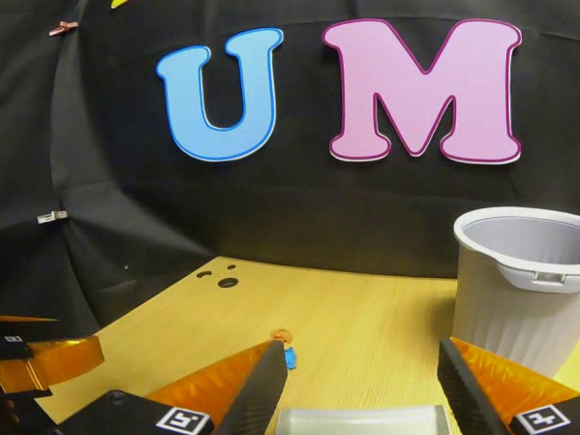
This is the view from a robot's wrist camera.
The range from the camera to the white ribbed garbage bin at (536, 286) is 8.0 inches.
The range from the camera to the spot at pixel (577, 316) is 7.8 inches.
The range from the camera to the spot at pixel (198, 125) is 25.0 inches.
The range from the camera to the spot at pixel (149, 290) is 28.8 inches.
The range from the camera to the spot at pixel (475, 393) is 3.1 inches.
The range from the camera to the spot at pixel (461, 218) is 13.7 inches.
